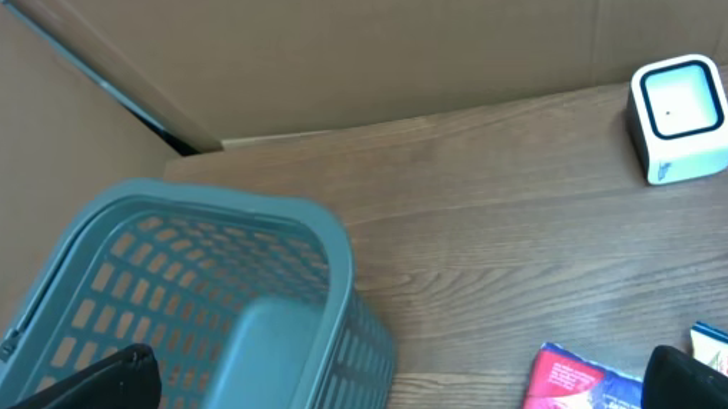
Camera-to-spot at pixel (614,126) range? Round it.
Approximately 0.60 metres.

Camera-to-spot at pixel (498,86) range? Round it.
Approximately 0.67 metres.

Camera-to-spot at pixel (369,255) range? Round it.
Approximately 0.64 metres.

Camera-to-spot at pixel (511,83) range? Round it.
Approximately 0.66 metres.

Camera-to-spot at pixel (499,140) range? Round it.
Approximately 0.65 metres.

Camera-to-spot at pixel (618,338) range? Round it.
Approximately 0.49 metres.

